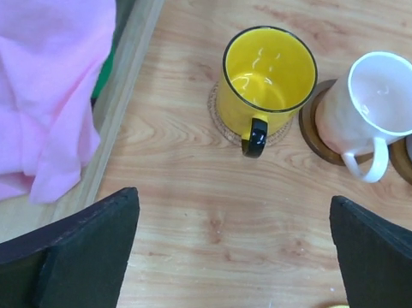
How far is the yellow mug at (x=265, y=79) from my fingertips? Answer in millimeters. No need to be exact. Answer in JSON.
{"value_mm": 266}
